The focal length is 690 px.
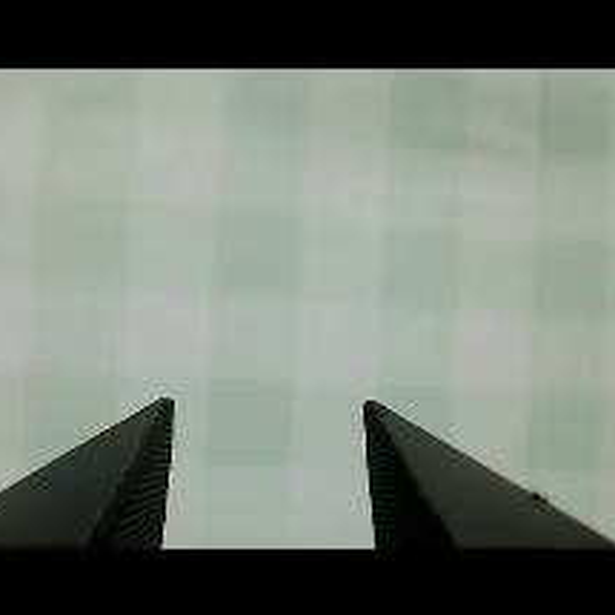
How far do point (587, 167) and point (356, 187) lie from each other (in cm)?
12.1

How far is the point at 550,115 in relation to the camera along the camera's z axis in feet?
1.14

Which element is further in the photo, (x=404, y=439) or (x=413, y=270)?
(x=413, y=270)

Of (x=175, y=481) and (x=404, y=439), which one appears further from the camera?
(x=175, y=481)

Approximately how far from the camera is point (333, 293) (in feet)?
1.05

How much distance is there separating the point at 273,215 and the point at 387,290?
0.06 metres

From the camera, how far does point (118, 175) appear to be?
0.993ft

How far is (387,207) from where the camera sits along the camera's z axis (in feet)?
1.08

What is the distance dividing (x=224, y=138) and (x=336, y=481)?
0.544 feet

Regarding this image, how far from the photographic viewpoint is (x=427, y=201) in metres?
0.33

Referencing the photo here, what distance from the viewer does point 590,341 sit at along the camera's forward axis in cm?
34.8

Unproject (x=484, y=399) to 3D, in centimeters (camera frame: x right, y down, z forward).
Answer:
(8.6, 4.4, 33.4)

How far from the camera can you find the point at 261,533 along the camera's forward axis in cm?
30.9

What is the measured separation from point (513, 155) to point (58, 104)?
0.706 ft

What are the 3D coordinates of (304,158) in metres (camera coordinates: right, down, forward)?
(-0.001, -0.069, 0.321)

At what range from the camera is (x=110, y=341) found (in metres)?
0.30

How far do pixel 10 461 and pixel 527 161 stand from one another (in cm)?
27.9

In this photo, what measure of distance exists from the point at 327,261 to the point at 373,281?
0.02 metres

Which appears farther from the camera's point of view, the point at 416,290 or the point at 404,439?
the point at 416,290

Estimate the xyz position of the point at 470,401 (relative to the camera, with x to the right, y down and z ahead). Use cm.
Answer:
(7.8, 4.5, 33.3)

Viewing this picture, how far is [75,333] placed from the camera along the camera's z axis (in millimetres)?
296
